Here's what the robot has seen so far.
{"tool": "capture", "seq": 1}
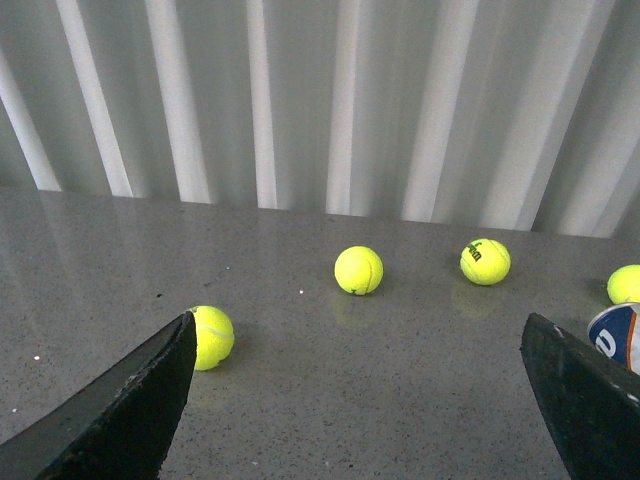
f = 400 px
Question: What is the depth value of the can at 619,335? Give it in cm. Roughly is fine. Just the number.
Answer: 40

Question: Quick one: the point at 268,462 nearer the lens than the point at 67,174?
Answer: Yes

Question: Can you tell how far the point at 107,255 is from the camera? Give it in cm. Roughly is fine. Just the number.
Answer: 61

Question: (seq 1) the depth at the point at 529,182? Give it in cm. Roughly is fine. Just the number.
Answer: 68

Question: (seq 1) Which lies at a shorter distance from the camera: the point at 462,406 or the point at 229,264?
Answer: point at 462,406

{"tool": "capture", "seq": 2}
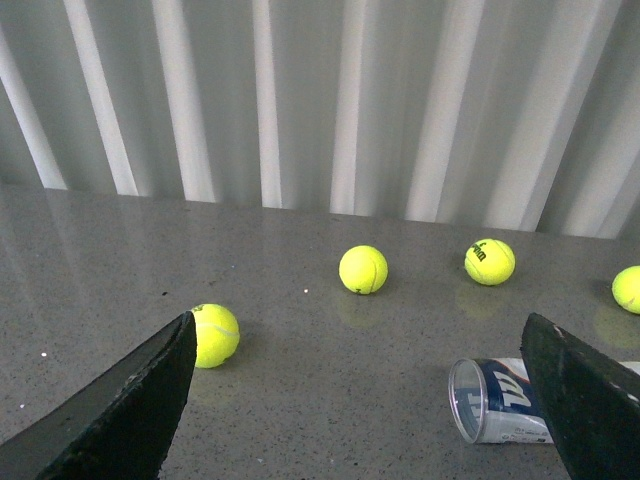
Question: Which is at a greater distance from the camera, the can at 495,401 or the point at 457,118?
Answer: point at 457,118

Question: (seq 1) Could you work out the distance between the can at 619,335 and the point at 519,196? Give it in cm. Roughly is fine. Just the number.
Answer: 35

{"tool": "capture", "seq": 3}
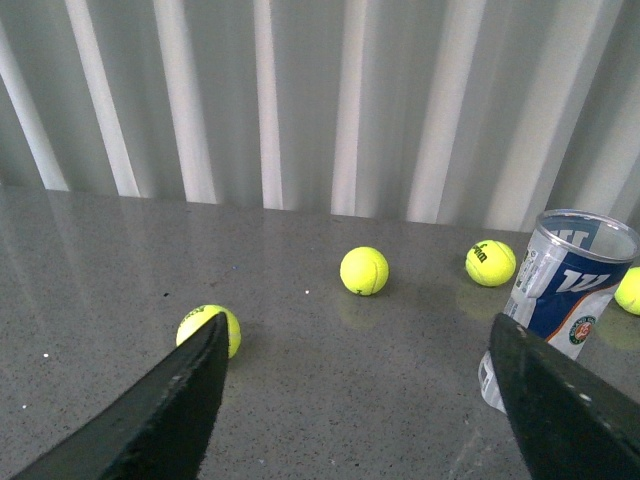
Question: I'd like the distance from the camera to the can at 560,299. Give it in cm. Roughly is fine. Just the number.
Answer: 32

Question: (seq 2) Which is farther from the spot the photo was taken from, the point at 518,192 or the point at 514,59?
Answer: point at 518,192

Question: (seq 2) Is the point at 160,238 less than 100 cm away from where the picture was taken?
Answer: Yes

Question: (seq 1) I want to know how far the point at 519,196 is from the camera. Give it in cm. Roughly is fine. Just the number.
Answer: 70

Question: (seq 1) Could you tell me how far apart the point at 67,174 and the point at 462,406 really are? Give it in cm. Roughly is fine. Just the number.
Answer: 80

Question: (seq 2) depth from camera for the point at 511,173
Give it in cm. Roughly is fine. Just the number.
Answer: 69

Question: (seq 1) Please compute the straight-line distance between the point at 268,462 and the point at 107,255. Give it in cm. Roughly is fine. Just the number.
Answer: 42

